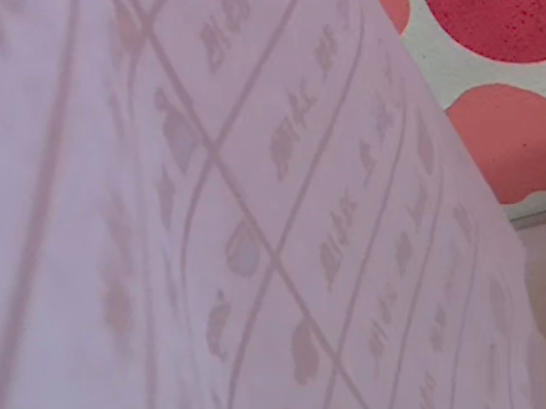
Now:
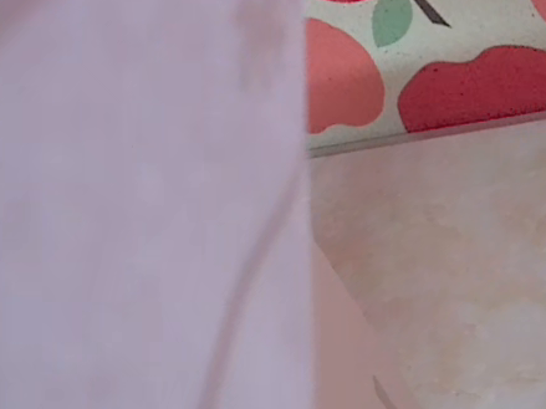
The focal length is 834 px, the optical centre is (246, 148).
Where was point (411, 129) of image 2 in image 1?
out of view
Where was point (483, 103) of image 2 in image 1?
out of view
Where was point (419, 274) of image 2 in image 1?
out of view
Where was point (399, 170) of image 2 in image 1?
out of view
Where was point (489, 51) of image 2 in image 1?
out of view
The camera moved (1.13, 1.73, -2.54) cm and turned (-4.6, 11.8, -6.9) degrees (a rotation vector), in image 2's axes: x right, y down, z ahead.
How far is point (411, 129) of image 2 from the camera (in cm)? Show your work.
In image 1: out of view, so can't triangulate
Estimated depth ≈ 75.2 cm
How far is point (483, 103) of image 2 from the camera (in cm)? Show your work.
In image 1: out of view, so can't triangulate
Estimated depth ≈ 68.7 cm
